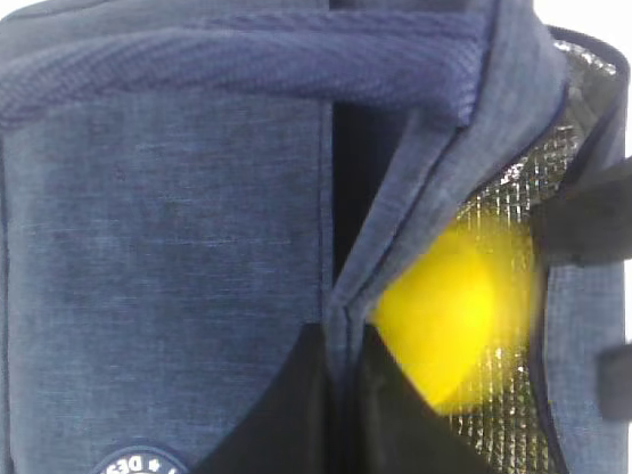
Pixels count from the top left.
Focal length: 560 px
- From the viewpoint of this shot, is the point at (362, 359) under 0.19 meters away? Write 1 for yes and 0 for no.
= 1
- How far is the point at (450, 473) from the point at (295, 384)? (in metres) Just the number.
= 0.03
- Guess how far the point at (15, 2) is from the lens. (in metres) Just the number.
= 0.24
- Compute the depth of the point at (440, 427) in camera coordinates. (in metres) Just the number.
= 0.08
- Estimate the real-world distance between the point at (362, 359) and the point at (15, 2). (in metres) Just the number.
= 0.23
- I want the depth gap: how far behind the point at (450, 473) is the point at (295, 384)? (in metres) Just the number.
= 0.02
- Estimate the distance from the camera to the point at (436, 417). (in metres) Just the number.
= 0.08
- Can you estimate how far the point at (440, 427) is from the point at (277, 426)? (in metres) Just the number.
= 0.02
